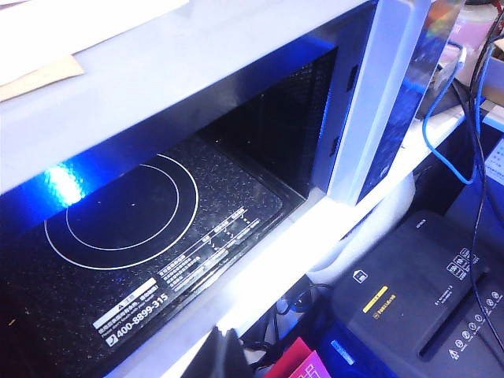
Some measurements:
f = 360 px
[INFO] the microwave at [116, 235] offset from gripper (L/R): left 138 millimetres
[INFO] the microwave forward separation from the gripper tips along the tool axis: 230 millimetres
